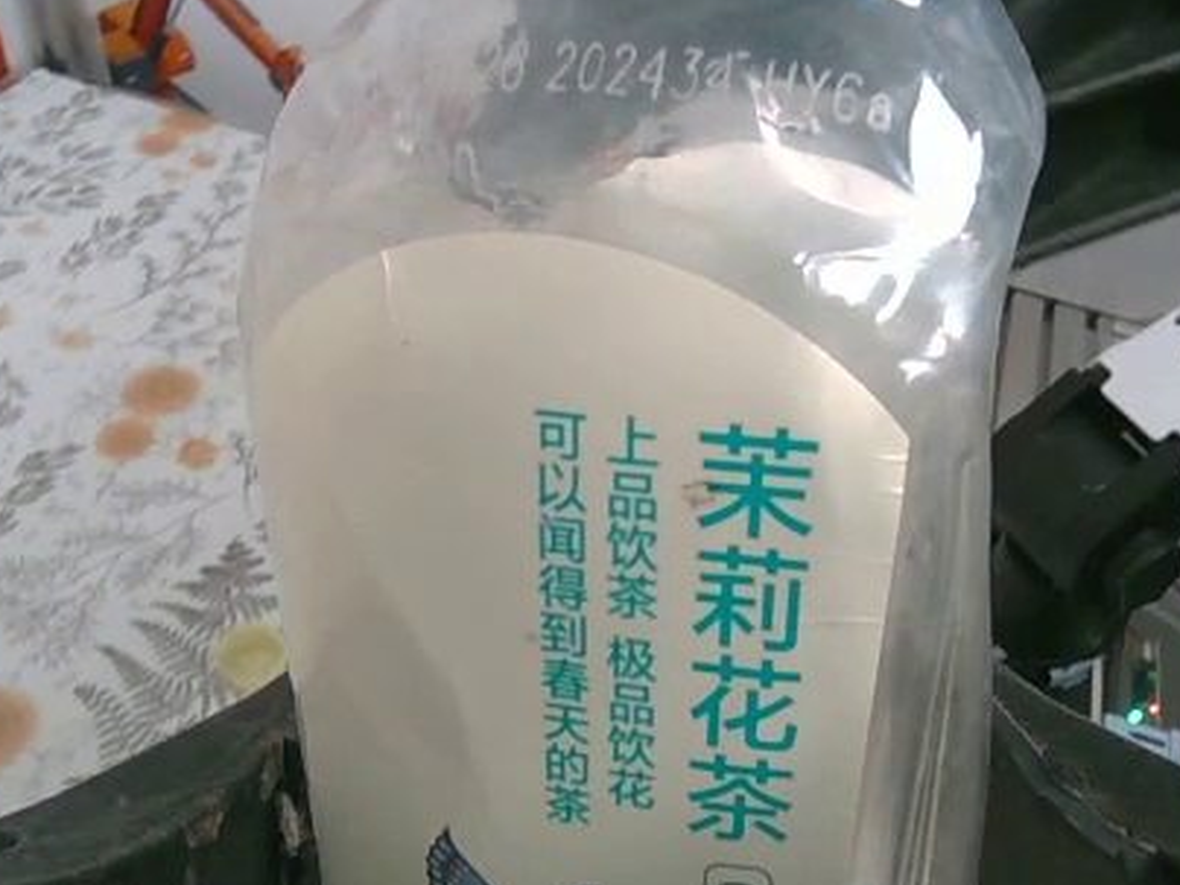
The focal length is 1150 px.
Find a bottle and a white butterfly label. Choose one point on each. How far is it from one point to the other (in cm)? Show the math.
Bottle: at (641, 208), depth ≈ 6.4 cm
White butterfly label: at (582, 506), depth ≈ 6.9 cm
Gap across the image ≈ 1.7 cm
Depth gap = 6.9 − 6.4 = 0.5 cm
Distance = √(gap across the image² + depth gap²) = √(1.7² + 0.5²) = 1.8 cm
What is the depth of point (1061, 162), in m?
0.168
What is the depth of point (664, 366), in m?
0.065
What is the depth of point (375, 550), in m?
0.075
